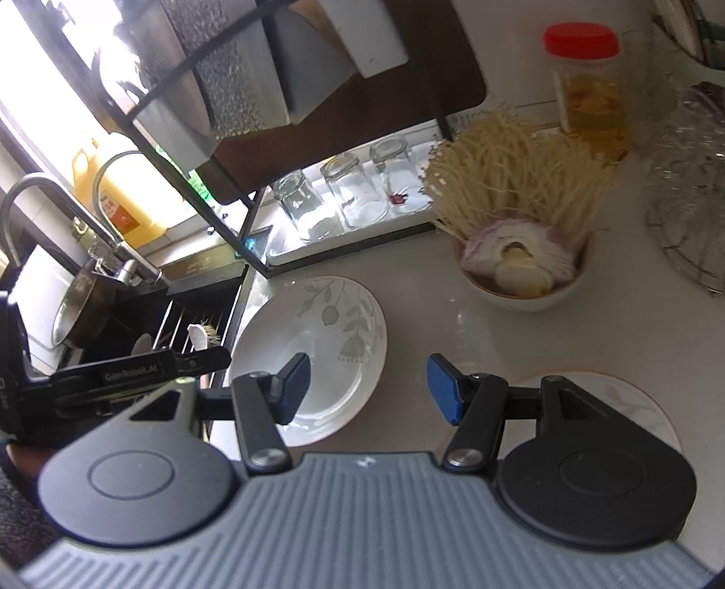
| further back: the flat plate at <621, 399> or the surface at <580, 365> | the surface at <580, 365> |
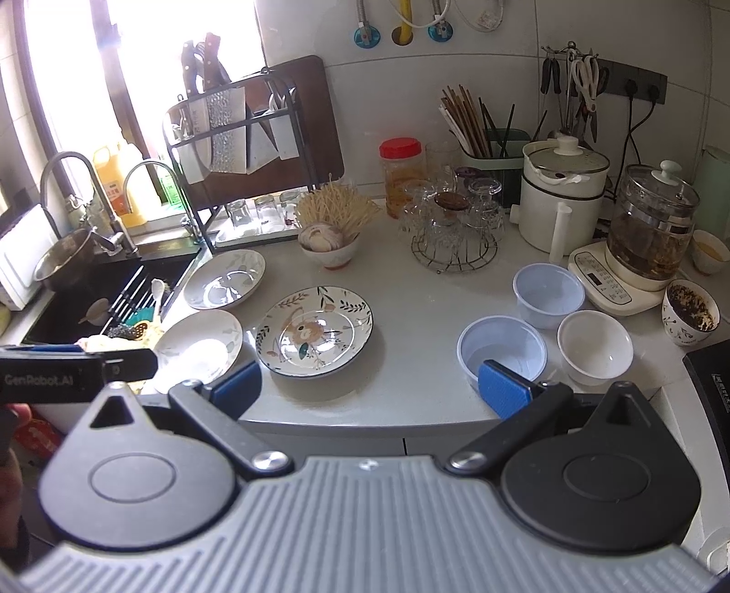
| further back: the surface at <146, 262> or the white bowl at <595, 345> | the surface at <146, 262> |
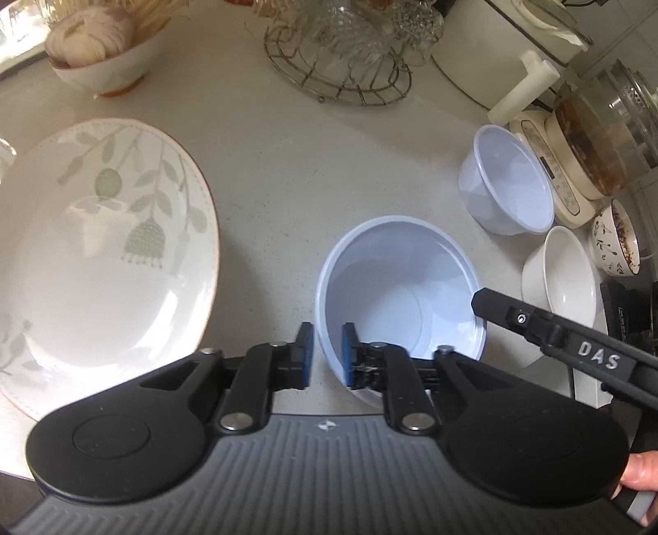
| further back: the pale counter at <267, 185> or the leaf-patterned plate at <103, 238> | the pale counter |
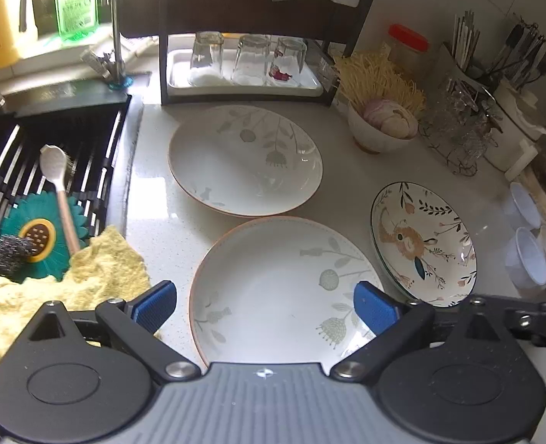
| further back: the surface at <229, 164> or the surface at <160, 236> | the surface at <229, 164> |
